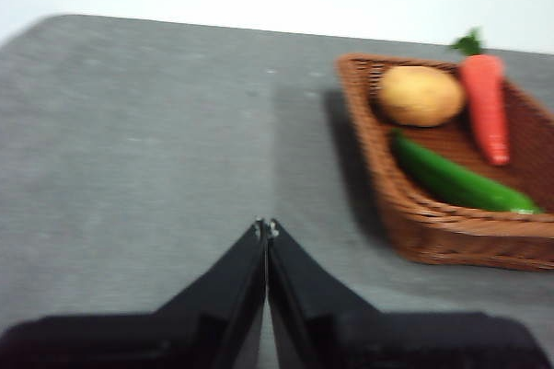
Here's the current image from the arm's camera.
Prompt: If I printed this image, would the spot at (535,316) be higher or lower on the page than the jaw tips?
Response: Lower

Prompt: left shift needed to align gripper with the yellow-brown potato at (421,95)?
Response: No

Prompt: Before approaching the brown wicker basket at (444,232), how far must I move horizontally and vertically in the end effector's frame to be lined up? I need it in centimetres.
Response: 10.0 right, then 5.6 down

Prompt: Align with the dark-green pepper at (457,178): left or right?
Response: right

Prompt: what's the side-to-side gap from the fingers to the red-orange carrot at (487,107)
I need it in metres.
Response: 0.218 right

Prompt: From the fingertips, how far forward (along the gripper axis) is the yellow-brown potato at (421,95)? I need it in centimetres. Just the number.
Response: 28.6

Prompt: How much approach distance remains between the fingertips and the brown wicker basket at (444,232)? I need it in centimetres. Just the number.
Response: 9.1

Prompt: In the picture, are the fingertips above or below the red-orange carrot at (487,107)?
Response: Below

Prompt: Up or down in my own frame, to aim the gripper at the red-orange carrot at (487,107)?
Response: down

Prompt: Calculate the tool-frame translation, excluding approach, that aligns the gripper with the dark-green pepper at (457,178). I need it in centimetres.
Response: 14.6 right, then 6.2 down

